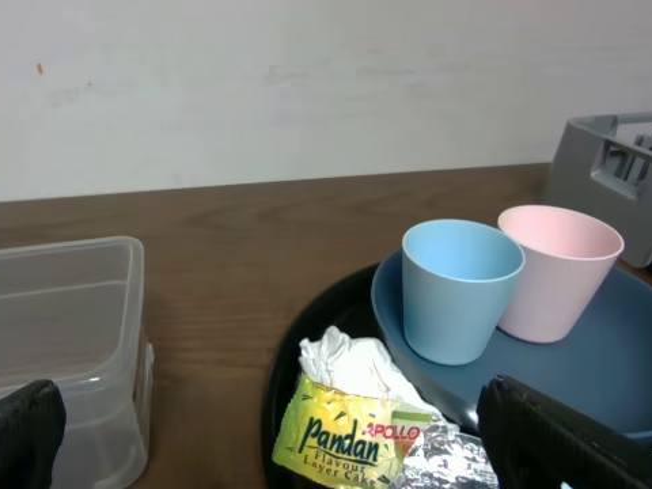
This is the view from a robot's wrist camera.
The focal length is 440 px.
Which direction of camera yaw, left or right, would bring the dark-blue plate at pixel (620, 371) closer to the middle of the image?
Right
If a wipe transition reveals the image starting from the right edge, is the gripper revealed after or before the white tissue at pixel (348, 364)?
After
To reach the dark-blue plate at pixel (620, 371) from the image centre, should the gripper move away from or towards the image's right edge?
Towards
